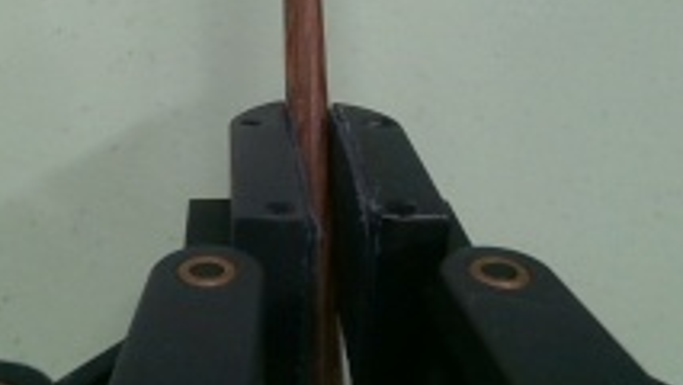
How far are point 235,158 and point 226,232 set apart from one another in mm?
10

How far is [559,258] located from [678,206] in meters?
0.04

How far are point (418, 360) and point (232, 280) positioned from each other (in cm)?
2.6

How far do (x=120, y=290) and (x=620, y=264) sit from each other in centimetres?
10.1

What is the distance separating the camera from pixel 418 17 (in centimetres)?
15.6

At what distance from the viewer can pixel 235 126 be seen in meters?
0.10

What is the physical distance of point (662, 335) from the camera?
150 millimetres

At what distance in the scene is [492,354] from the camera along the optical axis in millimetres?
64

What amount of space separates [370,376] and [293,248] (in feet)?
0.06

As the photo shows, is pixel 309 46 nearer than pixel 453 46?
Yes

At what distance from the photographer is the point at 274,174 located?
0.09 m

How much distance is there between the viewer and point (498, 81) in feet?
0.52

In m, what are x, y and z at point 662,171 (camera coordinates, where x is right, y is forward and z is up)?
(0.070, 0.166, 0.005)

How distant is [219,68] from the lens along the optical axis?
133 millimetres

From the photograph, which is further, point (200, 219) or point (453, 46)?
point (453, 46)

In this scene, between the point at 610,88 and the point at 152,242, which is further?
the point at 610,88

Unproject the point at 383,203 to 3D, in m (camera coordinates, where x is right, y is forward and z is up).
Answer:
(0.004, 0.081, -0.001)

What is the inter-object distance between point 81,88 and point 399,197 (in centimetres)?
6.8

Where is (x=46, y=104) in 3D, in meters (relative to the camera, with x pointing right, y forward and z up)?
(-0.052, 0.117, 0.016)

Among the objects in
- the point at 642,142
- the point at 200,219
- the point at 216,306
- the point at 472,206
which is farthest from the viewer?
the point at 642,142

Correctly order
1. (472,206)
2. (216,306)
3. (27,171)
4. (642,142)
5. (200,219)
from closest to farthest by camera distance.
(216,306)
(200,219)
(27,171)
(472,206)
(642,142)

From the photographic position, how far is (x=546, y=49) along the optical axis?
0.545 ft

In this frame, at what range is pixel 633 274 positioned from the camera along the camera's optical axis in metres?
0.15
